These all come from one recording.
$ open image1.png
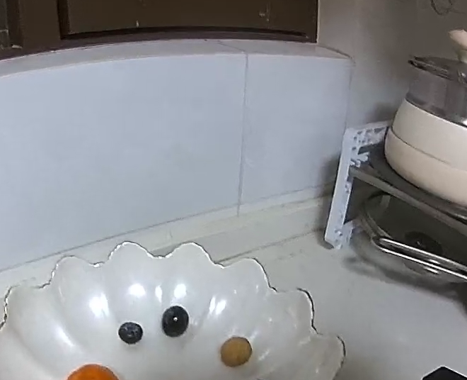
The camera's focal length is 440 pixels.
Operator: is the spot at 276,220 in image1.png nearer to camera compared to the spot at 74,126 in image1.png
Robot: Nope.
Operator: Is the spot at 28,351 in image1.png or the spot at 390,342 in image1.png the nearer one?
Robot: The spot at 28,351 in image1.png.
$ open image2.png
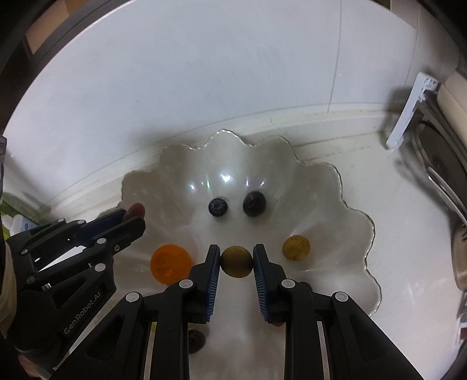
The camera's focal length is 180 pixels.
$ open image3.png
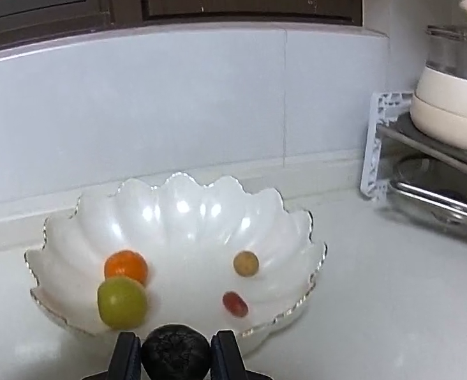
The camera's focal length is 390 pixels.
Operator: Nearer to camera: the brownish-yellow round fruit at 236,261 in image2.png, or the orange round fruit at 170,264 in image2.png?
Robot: The brownish-yellow round fruit.
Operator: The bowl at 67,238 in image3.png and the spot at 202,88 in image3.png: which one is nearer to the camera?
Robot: The bowl at 67,238 in image3.png.
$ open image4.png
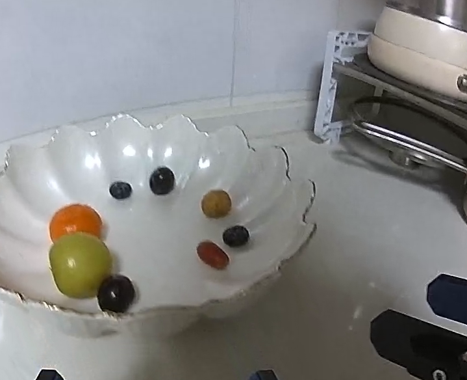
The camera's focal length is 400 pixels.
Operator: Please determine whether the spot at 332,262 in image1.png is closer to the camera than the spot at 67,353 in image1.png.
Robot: Nope.
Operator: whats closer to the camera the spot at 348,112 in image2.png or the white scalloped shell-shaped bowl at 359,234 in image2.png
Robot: The white scalloped shell-shaped bowl at 359,234 in image2.png.
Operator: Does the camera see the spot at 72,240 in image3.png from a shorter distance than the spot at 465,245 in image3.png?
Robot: Yep.
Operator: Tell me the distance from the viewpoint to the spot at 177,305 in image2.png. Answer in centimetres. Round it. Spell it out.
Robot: Six centimetres.
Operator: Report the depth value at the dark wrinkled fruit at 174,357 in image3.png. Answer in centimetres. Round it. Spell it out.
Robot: Eleven centimetres.
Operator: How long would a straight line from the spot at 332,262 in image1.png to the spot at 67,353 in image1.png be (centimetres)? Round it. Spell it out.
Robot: Thirty-six centimetres.
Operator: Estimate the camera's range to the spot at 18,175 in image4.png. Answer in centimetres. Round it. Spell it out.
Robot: Thirty-four centimetres.
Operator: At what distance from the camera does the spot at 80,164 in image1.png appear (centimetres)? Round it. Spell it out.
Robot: Thirty-nine centimetres.
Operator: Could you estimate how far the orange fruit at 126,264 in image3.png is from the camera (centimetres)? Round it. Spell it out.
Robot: Thirty-seven centimetres.
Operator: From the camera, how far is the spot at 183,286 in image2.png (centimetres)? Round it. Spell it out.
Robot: Eight centimetres.
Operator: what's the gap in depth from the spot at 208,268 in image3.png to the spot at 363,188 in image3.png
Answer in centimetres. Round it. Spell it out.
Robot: Fifteen centimetres.
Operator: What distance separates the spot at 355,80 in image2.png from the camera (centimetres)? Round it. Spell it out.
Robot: Seventeen centimetres.
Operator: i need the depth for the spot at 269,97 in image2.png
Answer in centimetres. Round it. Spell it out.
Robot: Twenty centimetres.
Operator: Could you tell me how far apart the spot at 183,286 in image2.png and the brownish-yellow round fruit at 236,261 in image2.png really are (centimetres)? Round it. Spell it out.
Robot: Four centimetres.
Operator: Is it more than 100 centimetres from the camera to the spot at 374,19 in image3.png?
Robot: Nope.
